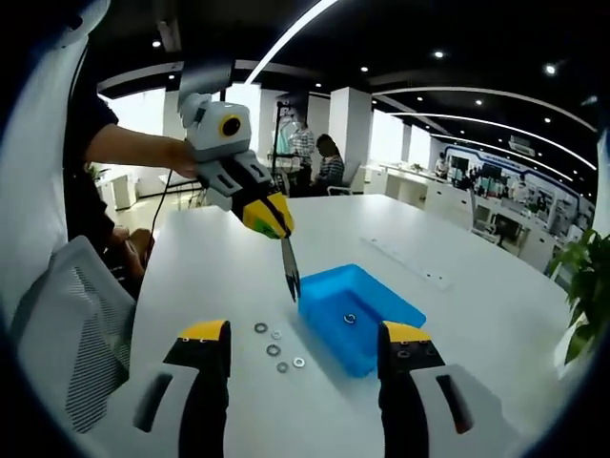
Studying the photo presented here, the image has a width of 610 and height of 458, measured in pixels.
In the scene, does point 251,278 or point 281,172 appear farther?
point 281,172

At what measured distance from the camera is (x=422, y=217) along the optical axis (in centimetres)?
83.1

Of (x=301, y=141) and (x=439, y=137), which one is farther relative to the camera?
(x=439, y=137)

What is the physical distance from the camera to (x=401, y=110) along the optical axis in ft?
14.404

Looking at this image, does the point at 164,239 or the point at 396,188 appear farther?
the point at 396,188

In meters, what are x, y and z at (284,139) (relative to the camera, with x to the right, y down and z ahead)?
(-0.215, -0.935, 1.850)

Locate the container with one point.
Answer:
(358,342)

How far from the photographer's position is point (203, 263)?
0.390 metres

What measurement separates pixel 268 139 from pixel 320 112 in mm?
1437

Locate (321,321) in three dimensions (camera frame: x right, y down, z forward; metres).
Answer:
(0.020, 0.114, 0.245)

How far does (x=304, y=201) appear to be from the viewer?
2.898 ft

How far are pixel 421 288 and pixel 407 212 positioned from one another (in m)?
0.617

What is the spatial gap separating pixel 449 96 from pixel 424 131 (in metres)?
2.685

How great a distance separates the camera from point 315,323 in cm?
26.2

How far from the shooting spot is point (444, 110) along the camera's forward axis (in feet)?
11.228

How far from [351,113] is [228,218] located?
162.08 inches

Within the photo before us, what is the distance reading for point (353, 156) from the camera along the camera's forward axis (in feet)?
13.500

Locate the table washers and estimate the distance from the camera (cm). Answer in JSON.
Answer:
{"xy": [277, 348], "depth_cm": 23.0}

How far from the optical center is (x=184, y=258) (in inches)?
15.71
